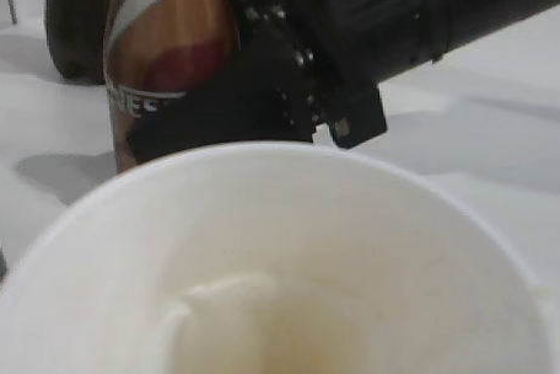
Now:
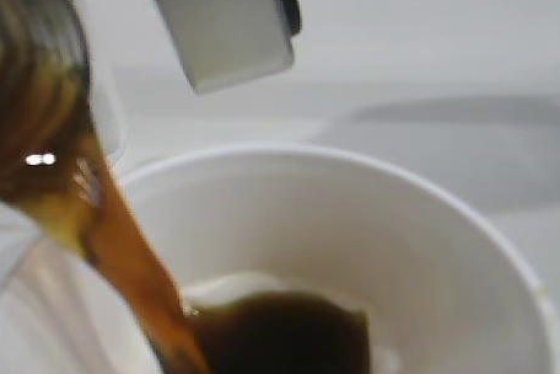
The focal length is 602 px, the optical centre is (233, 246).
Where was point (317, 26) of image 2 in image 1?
[519, 33]
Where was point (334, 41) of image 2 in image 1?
[533, 48]
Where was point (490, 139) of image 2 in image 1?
out of view
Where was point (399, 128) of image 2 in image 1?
out of view
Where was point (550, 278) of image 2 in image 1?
out of view
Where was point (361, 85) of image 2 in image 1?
[551, 87]
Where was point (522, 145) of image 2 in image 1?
out of view
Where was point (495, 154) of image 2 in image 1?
out of view
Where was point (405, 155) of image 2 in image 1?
out of view
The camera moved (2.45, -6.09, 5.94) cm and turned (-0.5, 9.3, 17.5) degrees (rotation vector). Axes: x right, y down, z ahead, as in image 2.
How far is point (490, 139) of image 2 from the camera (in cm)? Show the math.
In image 1: out of view, so can't triangulate
Depth by eye: about 32.2 cm
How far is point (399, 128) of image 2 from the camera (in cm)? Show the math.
In image 1: out of view, so can't triangulate
Depth by eye: about 34.1 cm
